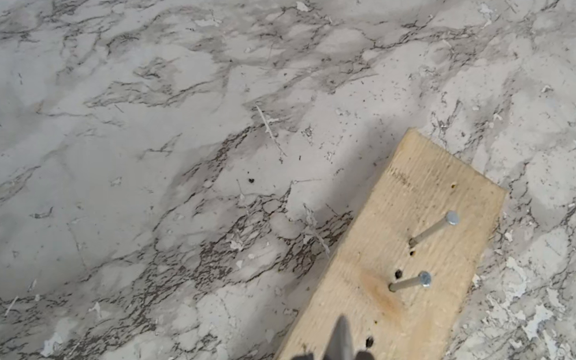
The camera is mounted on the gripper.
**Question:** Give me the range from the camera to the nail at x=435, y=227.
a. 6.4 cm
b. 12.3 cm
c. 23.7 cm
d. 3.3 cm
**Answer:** c.

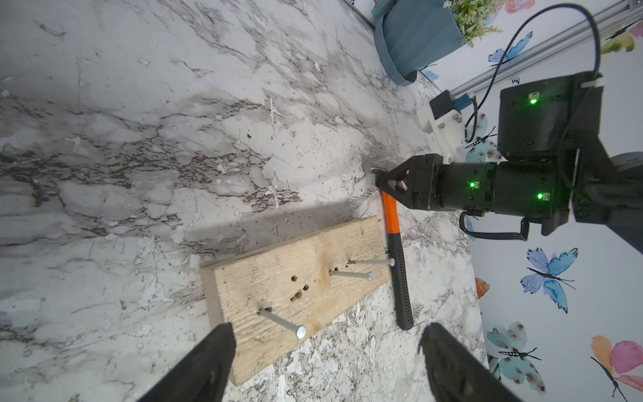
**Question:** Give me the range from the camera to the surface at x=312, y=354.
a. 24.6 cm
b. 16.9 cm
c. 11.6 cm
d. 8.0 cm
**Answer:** a.

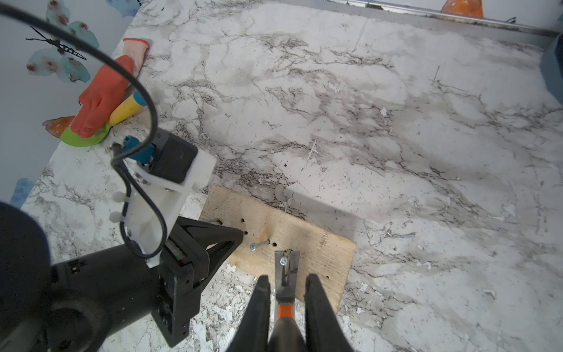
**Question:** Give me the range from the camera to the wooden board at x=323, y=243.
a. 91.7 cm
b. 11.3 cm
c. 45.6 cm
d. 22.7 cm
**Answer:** d.

